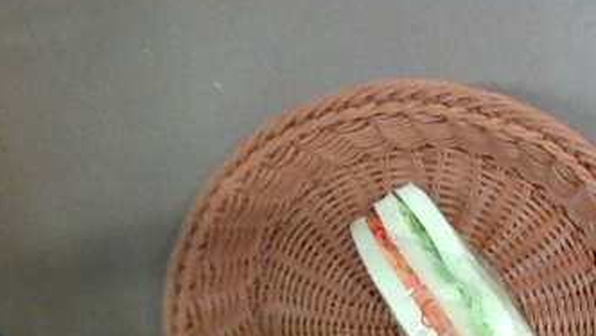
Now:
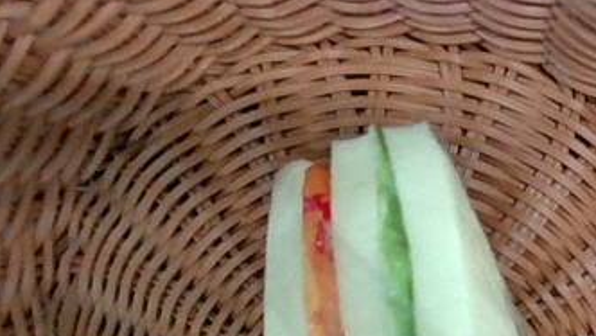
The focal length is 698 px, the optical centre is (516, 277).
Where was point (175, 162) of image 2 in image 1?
[302, 232]
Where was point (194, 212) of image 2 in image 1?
[316, 253]
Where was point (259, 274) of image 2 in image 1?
[353, 274]
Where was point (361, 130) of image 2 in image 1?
[384, 195]
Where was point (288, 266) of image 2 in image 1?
[367, 260]
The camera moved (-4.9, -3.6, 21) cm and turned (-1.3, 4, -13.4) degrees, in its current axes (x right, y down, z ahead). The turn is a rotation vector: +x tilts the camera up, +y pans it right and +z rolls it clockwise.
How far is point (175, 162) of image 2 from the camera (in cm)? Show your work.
In image 1: (302, 232)
Lens distortion: small
Without the rotation = (302, 232) rotated by (1.3, -4, 13.4) degrees = (266, 159)
Disparity in x = 266 - 175 = 91 px
Pixels from centre = 266 - 516 = -250 px
Depth = (focal length * move right - pixels from centre * move ahead) / disparity = (698 * (-4.9) - (-250) * 21) / 91 = (-3420.2 - (-5250)) / 91 = 1829.8 / 91 = 20.1 cm
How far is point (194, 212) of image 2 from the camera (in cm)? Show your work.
In image 1: (316, 253)
Lens distortion: small
Without the rotation = (316, 253) rotated by (1.3, -4, 13.4) degrees = (275, 184)
Disparity in x = 275 - 194 = 81 px
Pixels from centre = 275 - 516 = -241 px
Depth = (focal length * move right - pixels from centre * move ahead) / disparity = (698 * (-4.9) - (-241) * 21) / 81 = (-3420.2 - (-5061)) / 81 = 1640.8 / 81 = 20.3 cm
